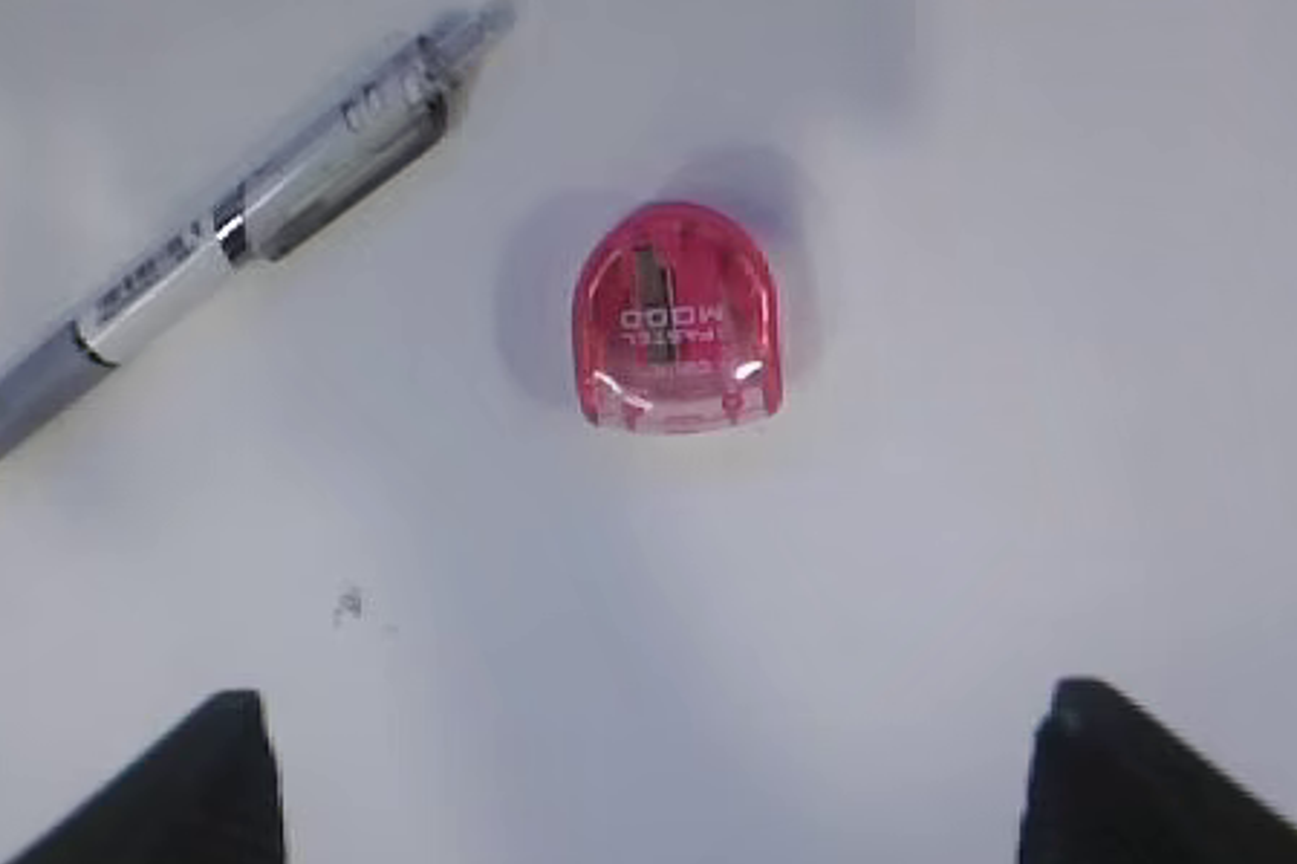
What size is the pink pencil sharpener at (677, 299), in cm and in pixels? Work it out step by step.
Actual span ≈ 4.0 cm
Opposite edges: (677, 203), (677, 432)
Apparent span = 432 - 203 = 229 px
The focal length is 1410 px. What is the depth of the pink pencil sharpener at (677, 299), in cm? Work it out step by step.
Distance = focal length × actual span / apparent span = 1410 × 4.0 / 229 = 24.6 cm
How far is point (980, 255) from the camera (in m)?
0.254
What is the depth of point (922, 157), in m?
0.251
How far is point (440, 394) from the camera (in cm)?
26.9
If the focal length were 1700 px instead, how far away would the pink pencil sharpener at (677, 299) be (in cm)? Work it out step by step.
Distance = focal length × actual span / apparent span = 1700 × 4.0 / 229 = 29.7 cm
